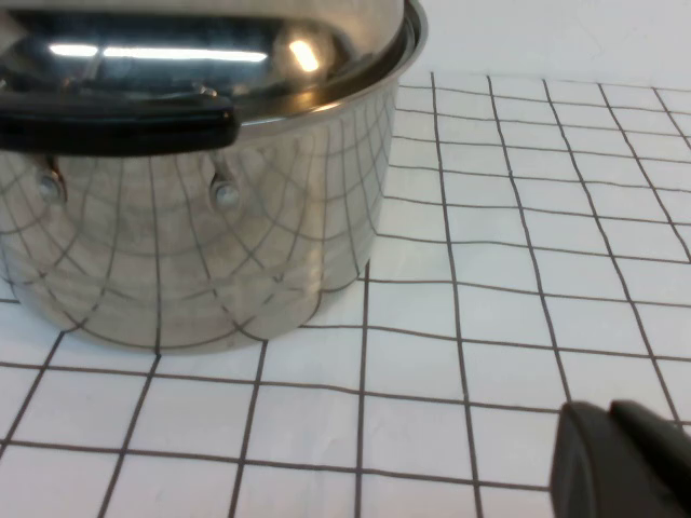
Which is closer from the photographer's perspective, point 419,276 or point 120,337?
point 120,337

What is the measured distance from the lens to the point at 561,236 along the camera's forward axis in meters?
0.400

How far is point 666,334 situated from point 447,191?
0.154 meters

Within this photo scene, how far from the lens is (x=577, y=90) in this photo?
21.78 inches

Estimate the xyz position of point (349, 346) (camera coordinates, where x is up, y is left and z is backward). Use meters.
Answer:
(-0.036, -0.003, -0.317)

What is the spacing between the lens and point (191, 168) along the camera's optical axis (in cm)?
22.9

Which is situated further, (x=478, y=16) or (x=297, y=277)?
(x=478, y=16)

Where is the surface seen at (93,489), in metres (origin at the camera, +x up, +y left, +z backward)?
(-0.083, 0.095, -0.252)

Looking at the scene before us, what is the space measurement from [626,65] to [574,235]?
0.238 meters

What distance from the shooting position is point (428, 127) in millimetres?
483

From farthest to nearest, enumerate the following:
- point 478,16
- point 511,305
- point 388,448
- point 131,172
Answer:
point 478,16
point 511,305
point 388,448
point 131,172

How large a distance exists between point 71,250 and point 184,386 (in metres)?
0.078

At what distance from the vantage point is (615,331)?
344 millimetres

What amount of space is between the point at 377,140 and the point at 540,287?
0.446 ft

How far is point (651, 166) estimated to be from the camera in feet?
1.551

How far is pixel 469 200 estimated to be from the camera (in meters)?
0.419

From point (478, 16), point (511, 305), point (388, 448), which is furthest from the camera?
point (478, 16)

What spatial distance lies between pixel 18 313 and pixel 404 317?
18.6cm

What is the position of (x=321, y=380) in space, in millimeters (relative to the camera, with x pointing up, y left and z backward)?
(-49, 10, -301)

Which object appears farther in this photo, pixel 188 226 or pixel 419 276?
pixel 419 276

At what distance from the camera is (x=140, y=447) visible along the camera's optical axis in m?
0.267

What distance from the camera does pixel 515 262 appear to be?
14.86 inches

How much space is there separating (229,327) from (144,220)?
76 millimetres
